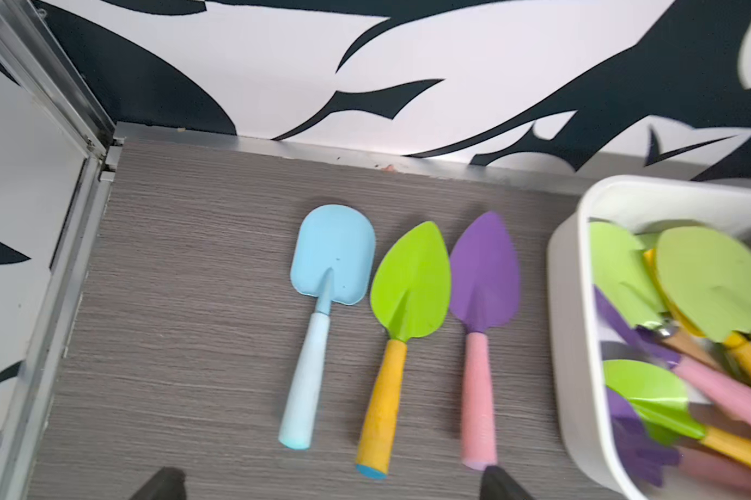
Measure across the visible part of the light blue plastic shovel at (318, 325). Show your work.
Real span ≈ 20.3 cm
Edges: (291, 448), (345, 206)
Span in pixels = √((345 − 291)² + (448 − 206)²) = 248 px
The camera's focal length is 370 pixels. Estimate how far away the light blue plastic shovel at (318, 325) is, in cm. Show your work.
Depth = focal length × real span ÷ span in pixels = 370 × 20.3 ÷ 248 = 30.3 cm
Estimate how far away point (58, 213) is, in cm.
39.0
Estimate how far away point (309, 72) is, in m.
0.33
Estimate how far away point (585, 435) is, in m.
0.27
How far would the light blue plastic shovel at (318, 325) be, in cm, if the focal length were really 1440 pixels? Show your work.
Depth = focal length × real span ÷ span in pixels = 1440 × 20.3 ÷ 248 = 117.9 cm
